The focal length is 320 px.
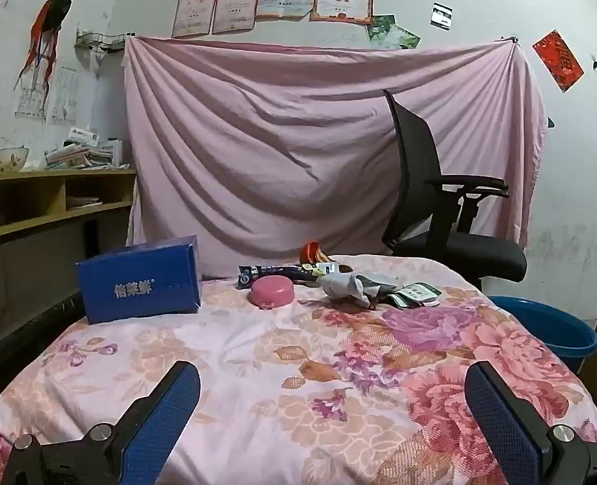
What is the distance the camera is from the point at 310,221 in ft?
4.277

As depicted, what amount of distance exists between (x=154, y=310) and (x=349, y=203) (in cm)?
104.9

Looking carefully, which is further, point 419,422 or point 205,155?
point 205,155

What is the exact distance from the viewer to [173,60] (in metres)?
1.179

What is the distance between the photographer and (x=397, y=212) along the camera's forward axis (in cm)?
92.4

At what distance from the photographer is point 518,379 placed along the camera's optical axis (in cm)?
21.2

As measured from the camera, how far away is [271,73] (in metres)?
1.199

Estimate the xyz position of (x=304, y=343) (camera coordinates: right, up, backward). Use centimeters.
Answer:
(0.5, -9.9, -30.4)

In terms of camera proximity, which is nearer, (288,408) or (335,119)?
(288,408)

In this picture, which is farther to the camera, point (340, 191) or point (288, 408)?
point (340, 191)

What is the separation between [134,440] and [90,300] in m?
0.317

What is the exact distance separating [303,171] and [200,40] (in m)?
0.790

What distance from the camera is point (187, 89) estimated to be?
47.55 inches

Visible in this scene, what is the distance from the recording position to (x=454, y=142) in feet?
4.145

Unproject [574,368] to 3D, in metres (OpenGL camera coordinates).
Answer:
(0.442, -0.193, -0.340)

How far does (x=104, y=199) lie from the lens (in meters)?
1.209

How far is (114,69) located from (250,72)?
746 mm

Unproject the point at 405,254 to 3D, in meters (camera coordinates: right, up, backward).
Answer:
(0.320, -0.034, -0.920)

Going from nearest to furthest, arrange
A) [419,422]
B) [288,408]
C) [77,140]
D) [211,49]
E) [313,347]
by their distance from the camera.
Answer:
[419,422] < [288,408] < [313,347] < [77,140] < [211,49]

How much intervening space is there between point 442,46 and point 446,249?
42.29 inches

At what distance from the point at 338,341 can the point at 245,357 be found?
0.310ft

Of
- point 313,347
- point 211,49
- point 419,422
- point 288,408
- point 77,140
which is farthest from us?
point 211,49

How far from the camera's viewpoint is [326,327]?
1.087ft
